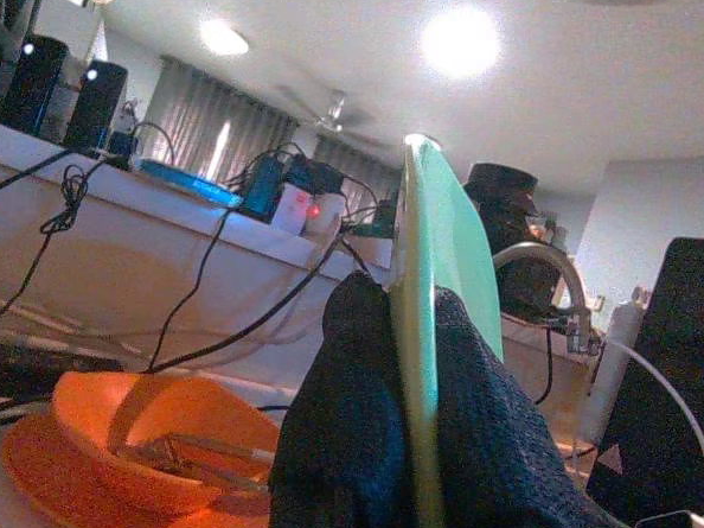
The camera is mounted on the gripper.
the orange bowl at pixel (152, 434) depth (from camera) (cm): 42.2
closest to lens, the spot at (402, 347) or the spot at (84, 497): spot at (402, 347)
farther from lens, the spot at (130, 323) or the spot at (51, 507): spot at (130, 323)
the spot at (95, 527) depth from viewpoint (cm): 29.5
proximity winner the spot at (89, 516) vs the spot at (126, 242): spot at (89, 516)
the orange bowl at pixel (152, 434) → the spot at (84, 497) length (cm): 11.3
